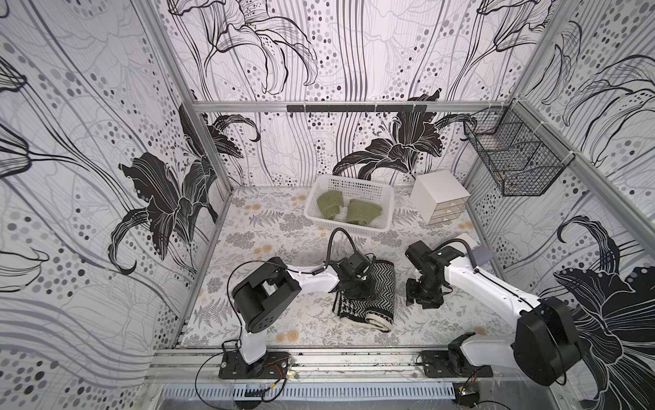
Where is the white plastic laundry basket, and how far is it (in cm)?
(368, 205), 105.3 cm
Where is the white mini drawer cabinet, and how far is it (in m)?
(438, 196), 0.999 m
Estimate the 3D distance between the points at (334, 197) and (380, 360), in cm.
62.1
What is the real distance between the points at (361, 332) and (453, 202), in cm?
61.3
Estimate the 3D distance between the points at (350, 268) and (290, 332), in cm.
31.1
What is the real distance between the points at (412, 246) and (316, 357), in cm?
45.9
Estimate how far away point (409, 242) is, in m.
1.03
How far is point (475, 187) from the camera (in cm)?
121.2
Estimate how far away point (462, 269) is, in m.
0.56
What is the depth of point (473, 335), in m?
0.66
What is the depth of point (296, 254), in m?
1.00
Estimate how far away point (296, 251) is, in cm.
101.0
